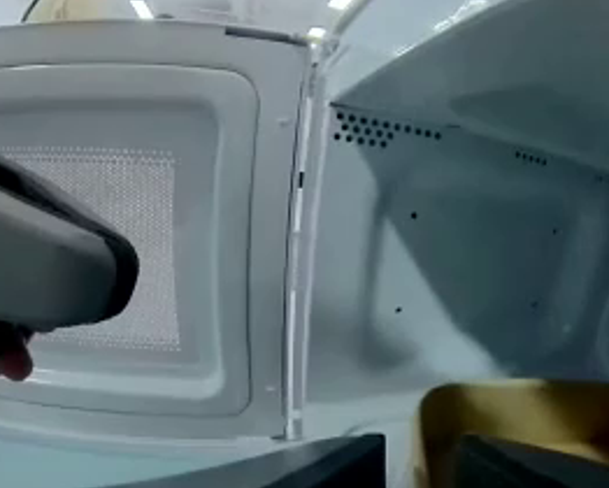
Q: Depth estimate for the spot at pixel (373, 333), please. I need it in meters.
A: 0.213 meters
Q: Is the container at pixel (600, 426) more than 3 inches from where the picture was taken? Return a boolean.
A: True
